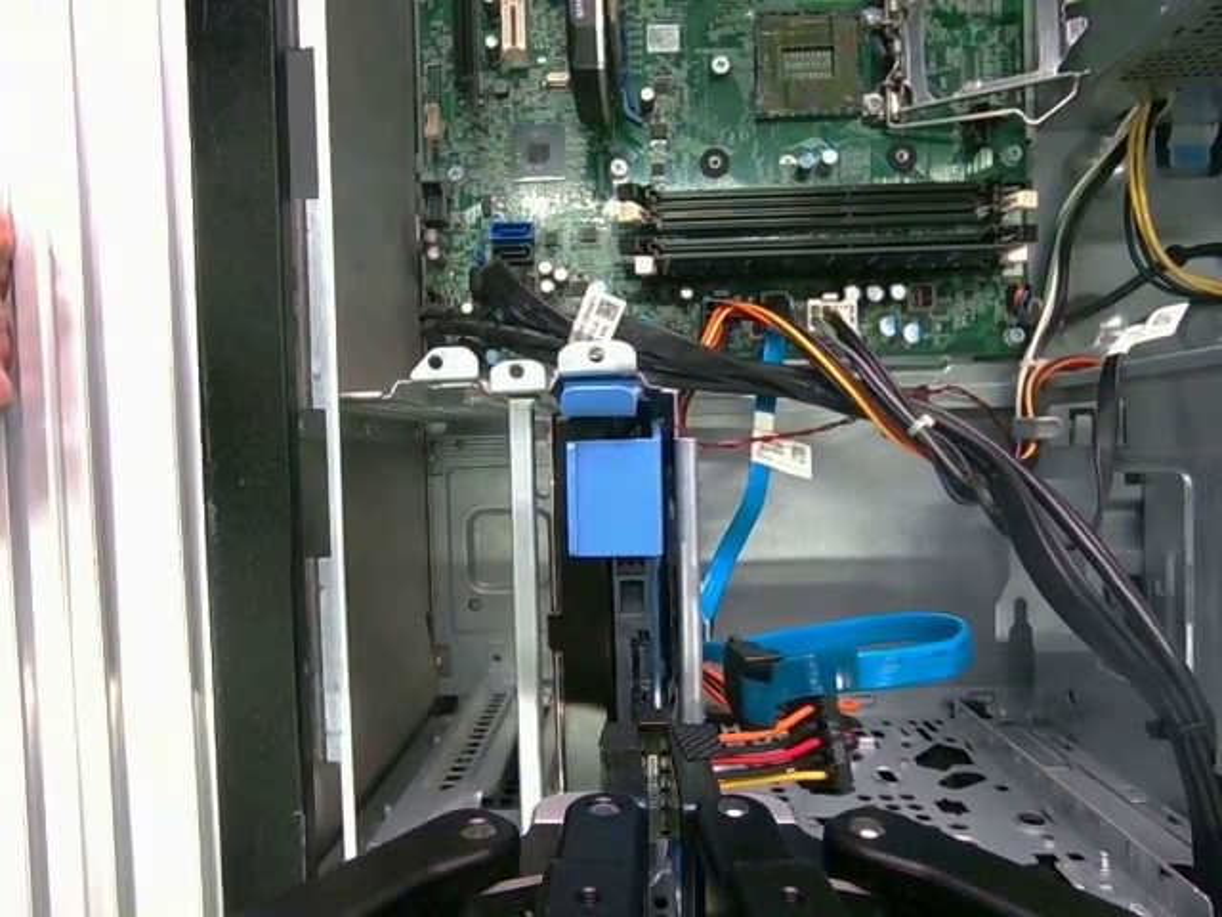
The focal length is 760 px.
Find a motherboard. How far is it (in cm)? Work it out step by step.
Position in the image: (684, 153)
Endpoints: (421, 178), (1026, 178)
Size in pixels = 1026 - 421 = 605 px
Actual size ≈ 24.4 cm
Depth = focal length * actual size / size in pixels = 760 * 24.4 / 605 = 30.7 cm
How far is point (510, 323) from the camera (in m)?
0.260
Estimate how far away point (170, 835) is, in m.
0.341
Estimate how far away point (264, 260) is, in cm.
15.5
